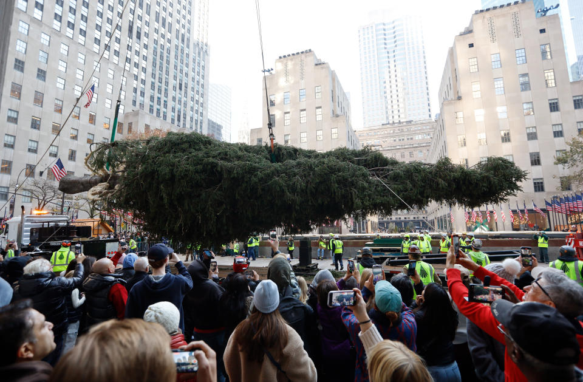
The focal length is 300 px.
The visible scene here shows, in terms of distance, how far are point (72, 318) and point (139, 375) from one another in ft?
25.0

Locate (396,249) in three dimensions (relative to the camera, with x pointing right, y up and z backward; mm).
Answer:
(6145, -3420, -17609)

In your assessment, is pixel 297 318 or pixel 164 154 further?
pixel 164 154

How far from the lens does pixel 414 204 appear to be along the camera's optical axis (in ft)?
40.2

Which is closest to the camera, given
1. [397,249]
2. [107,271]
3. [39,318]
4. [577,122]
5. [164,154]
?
[39,318]

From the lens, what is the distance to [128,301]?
163 inches

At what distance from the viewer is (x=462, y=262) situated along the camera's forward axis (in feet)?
11.4

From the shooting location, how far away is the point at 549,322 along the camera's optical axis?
61.9 inches

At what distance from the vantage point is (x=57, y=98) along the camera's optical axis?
51594 mm

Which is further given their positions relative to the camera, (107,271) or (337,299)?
(107,271)

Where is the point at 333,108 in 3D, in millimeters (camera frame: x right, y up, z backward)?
(8396, 16670, -60594)

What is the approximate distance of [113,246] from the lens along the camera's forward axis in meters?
17.5

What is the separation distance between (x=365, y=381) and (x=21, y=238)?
23962mm

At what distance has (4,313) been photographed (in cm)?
193

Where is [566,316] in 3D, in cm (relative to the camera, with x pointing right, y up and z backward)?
(216, -98, -235)

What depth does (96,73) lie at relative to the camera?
57656 mm

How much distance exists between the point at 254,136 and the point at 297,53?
20.4m

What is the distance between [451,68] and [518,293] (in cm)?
6294

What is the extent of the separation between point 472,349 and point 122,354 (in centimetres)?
347

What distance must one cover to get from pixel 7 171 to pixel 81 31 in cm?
3122

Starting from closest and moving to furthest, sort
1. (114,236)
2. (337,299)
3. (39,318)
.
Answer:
(39,318) → (337,299) → (114,236)

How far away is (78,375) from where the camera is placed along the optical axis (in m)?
1.12

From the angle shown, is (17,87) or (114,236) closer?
(114,236)
